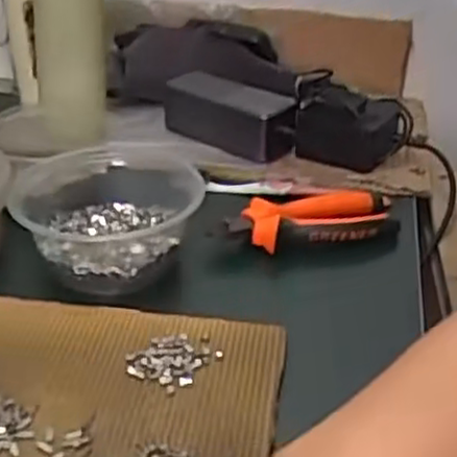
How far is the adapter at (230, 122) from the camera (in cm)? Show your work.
Edges: (165, 98), (293, 136)
Physical size ≈ 12.9 cm
Apparent size = √((293 - 165)² + (136 - 98)²) = 134 px
Focal length ≈ 760 px
Distance = focal length · physical size / apparent size = 760 · 12.9 / 134 = 73.2 cm
